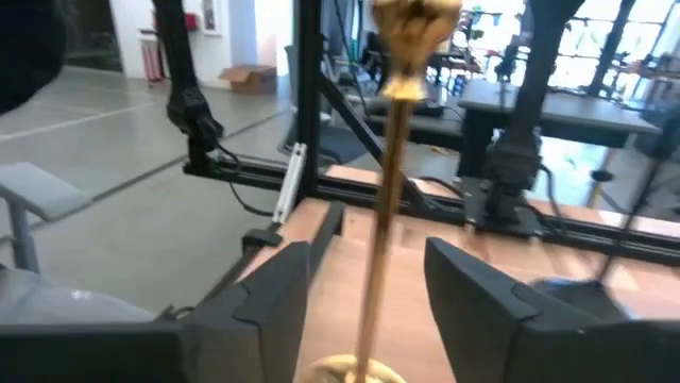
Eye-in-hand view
how far to strafe and how far to raise or lower to aim at the thin stem at <388, 160>
[A] 0 inches to the right, 1 inch down
[B] 0 inches to the right, 1 inch up
B

What's the range from the camera to the thin stem at <388, 160>?
[A] 8 inches
[B] 4 inches
[C] 2 inches
[D] 17 inches
B

